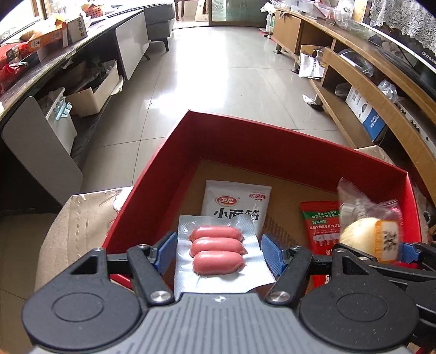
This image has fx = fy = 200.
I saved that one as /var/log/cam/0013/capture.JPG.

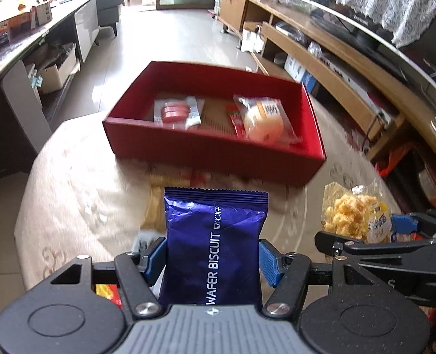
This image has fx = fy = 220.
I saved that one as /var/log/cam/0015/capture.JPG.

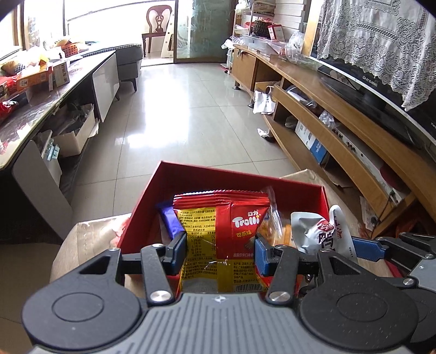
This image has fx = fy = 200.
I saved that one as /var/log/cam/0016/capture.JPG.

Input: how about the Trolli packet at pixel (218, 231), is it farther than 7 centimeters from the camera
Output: Yep
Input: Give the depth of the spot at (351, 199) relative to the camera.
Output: About 60.8 centimeters
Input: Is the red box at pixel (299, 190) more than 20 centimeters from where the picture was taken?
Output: Yep
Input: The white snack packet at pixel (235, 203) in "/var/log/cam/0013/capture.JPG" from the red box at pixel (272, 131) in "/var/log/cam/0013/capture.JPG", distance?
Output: About 8.3 centimeters
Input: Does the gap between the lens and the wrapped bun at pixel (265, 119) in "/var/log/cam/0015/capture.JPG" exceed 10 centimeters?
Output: Yep
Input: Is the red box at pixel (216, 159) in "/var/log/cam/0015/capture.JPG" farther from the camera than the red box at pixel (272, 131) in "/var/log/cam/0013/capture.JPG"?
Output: Yep
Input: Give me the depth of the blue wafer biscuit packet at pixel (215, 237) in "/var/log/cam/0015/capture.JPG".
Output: About 13.6 centimeters
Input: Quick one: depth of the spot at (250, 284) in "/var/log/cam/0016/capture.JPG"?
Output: About 13.0 centimeters
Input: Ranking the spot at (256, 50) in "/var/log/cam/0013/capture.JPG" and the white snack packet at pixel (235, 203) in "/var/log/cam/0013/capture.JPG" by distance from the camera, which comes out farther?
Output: The spot at (256, 50) in "/var/log/cam/0013/capture.JPG"
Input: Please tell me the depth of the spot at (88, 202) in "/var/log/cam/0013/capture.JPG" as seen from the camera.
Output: About 22.0 centimeters
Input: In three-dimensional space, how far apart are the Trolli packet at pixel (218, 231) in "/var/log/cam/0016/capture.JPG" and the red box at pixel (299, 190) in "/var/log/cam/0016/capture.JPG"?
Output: About 22.5 centimeters
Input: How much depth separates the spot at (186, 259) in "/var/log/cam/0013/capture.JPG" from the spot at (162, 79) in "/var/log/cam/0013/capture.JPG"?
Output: About 79.3 centimeters
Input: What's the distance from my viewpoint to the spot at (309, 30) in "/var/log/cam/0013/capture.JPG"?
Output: About 76.2 centimeters
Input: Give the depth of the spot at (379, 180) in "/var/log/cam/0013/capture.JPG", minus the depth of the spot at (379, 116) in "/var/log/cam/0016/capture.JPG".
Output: -31.4 centimeters
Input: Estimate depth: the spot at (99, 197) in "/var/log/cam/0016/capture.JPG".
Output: About 66.0 centimeters
